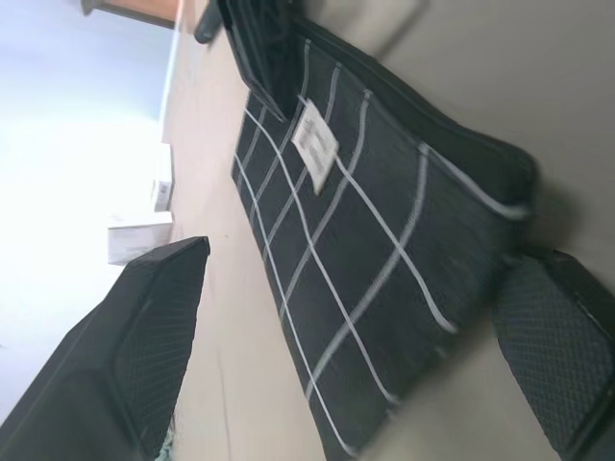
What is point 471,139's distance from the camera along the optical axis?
3.36 inches

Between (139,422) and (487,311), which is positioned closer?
(139,422)

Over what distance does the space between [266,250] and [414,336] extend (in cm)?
11.6

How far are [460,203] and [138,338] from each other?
0.070m

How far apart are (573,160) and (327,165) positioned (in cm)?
8.4

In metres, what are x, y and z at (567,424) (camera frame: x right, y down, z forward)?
(0.046, 0.034, 0.066)

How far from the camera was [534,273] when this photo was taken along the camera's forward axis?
7.3cm

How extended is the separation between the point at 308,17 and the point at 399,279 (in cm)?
16.0

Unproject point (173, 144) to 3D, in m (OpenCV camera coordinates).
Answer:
(-0.235, -0.154, 0.667)

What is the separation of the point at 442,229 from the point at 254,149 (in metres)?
0.167

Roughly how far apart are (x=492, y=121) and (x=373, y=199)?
0.039 meters

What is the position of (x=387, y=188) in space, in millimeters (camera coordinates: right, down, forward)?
(23, -12, 109)

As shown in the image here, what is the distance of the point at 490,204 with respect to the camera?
0.258 feet

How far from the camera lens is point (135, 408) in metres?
0.062

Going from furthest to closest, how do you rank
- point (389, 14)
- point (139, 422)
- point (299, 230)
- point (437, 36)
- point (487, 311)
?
point (299, 230), point (389, 14), point (437, 36), point (487, 311), point (139, 422)

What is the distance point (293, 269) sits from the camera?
172 millimetres

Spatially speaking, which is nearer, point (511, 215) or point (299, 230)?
point (511, 215)

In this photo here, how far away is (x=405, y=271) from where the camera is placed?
10.2 cm

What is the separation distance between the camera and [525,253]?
79 mm

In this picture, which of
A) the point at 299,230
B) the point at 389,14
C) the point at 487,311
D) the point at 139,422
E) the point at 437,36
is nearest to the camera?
the point at 139,422

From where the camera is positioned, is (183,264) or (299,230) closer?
(183,264)

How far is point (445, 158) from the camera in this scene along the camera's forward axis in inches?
3.50

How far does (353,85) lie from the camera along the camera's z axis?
0.128 metres
